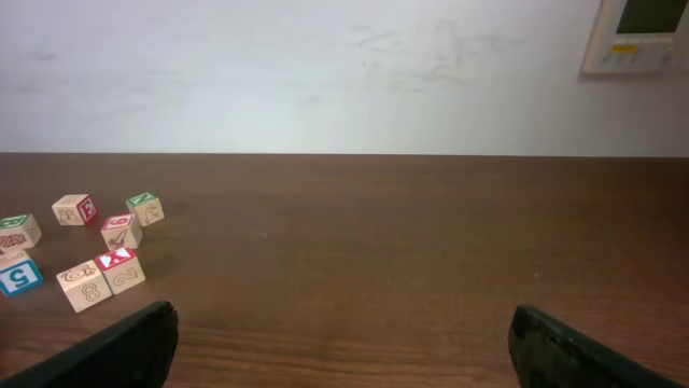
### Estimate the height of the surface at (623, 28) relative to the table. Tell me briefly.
It's 20.7 cm up.

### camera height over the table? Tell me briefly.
The camera is at 25.0 cm.

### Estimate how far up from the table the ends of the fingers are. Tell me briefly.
The tips are 17.3 cm up.

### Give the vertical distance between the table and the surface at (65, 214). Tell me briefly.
It's 1.9 cm up.

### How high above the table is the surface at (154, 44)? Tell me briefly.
Its height is 19.0 cm.

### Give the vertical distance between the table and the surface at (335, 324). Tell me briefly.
It's 0.0 cm up.

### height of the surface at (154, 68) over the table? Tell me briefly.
It's 15.2 cm up.

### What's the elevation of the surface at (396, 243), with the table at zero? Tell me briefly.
Its height is 0.0 cm.

